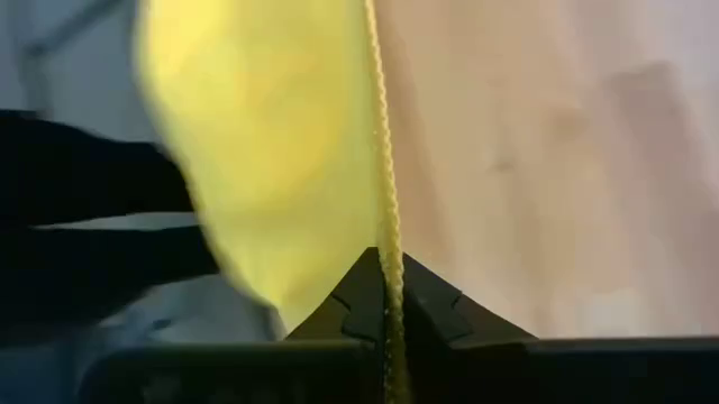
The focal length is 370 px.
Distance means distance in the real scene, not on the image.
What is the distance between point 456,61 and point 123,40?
1780 millimetres

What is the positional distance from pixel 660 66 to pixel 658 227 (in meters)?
0.086

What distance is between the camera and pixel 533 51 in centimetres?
21.6

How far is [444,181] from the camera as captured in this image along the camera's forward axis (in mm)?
237

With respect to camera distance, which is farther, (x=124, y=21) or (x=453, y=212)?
(x=124, y=21)

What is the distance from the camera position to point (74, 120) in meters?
1.656

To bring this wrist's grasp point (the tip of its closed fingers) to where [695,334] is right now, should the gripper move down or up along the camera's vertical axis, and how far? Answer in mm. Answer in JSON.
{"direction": "down", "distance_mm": 51}

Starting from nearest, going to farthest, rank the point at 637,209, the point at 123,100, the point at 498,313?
the point at 637,209 → the point at 498,313 → the point at 123,100

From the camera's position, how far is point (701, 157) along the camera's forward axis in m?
0.187

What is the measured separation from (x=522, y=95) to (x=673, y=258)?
119 millimetres

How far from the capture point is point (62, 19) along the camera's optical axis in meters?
1.691

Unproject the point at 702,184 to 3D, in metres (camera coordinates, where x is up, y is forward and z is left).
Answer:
(0.008, 0.187, -0.178)

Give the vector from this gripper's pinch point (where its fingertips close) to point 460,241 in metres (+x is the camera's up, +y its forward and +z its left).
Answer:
(-0.008, 0.124, -0.055)

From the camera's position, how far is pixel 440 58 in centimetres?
23.6

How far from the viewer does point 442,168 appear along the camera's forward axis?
23.7 cm

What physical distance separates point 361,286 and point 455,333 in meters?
0.025

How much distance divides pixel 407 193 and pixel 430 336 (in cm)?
18.4

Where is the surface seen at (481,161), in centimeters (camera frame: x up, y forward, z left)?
(2.5, 22.8, -7.7)

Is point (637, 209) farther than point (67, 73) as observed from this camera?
No

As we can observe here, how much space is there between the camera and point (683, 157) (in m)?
0.190

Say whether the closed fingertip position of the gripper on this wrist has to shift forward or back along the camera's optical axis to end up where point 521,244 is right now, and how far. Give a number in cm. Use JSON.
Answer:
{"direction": "forward", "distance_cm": 11.1}

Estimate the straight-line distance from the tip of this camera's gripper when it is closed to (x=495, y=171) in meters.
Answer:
0.142

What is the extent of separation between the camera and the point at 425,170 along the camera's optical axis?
9.50 inches

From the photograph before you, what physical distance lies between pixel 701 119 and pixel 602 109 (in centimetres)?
4.4

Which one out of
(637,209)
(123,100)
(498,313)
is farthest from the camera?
(123,100)

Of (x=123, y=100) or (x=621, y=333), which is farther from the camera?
(x=123, y=100)

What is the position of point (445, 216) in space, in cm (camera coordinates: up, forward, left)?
(-1.0, 23.7, -5.7)
